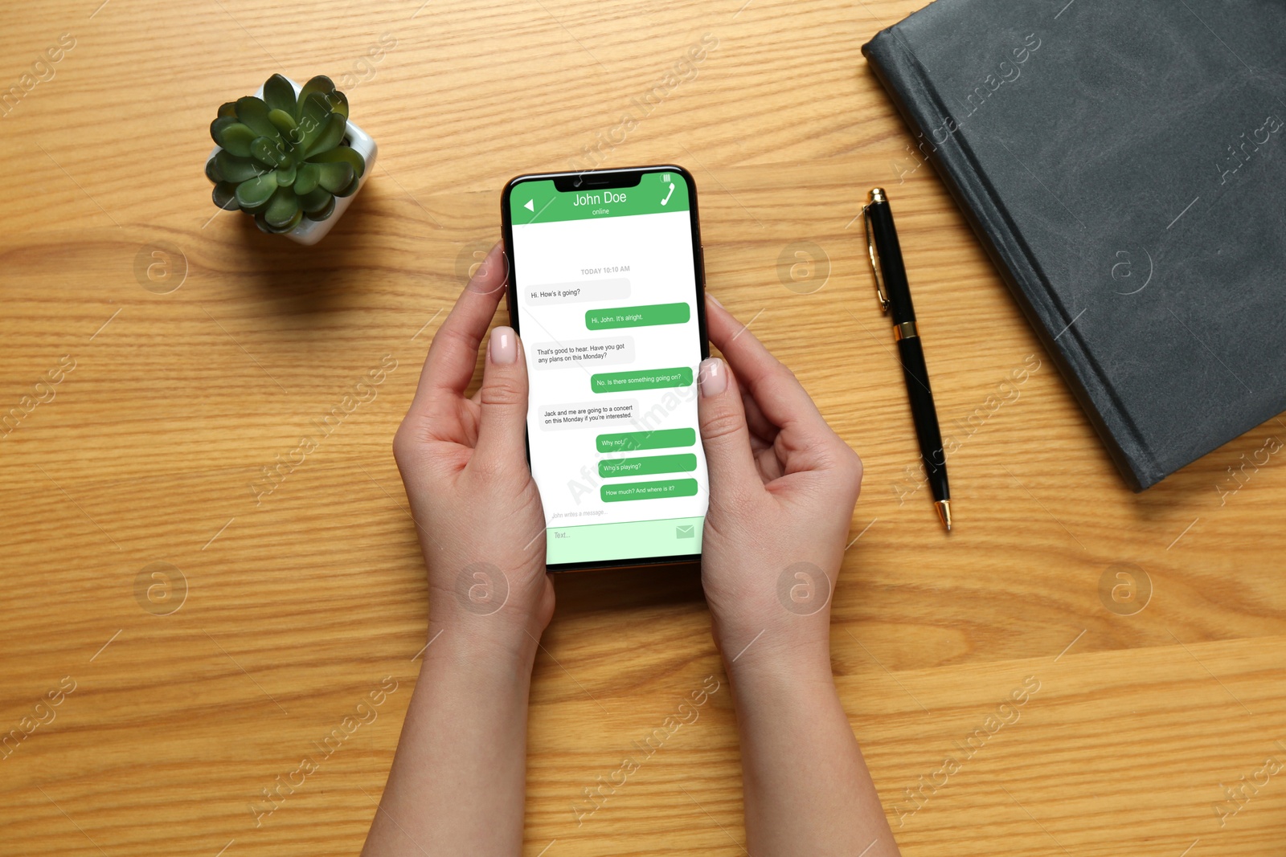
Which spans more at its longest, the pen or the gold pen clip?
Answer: The pen is bigger in reality.
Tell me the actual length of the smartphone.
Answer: around 14.7 centimetres
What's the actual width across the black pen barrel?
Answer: Looks like 1.0 centimetres.
